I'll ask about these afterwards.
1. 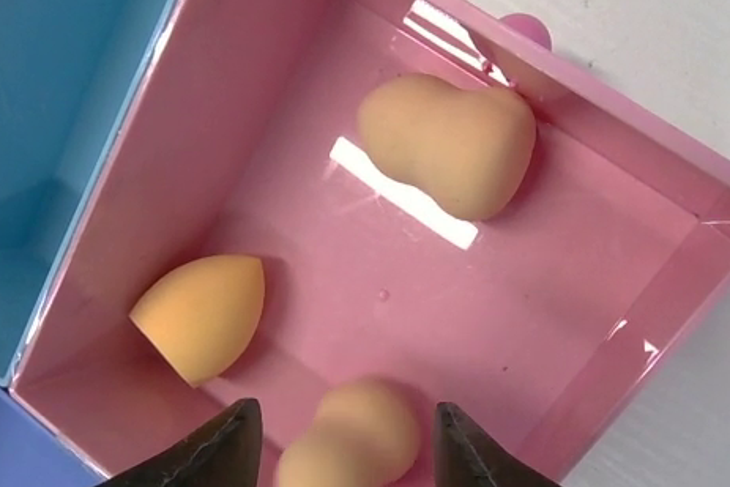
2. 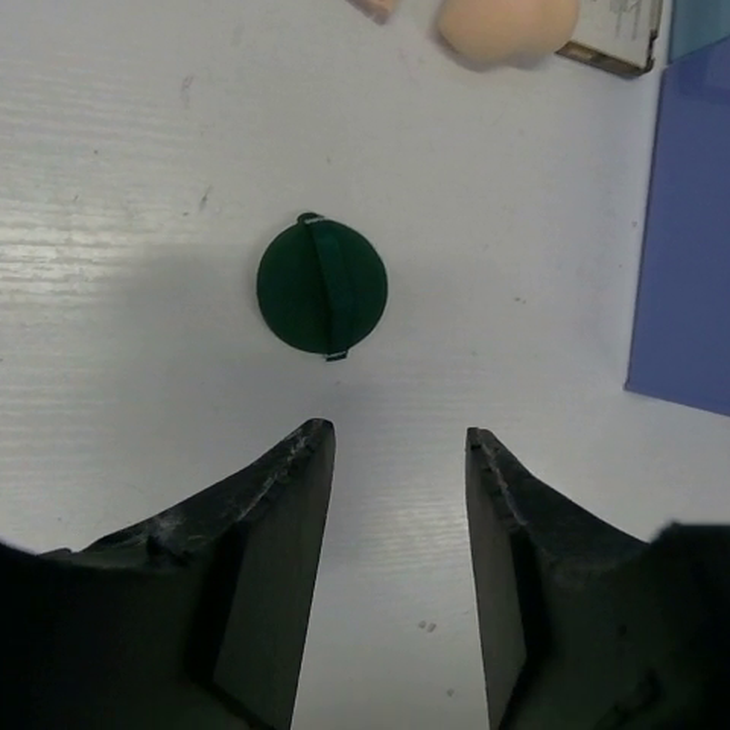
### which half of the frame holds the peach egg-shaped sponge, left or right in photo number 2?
Right.

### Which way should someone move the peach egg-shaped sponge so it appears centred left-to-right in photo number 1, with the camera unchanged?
Right.

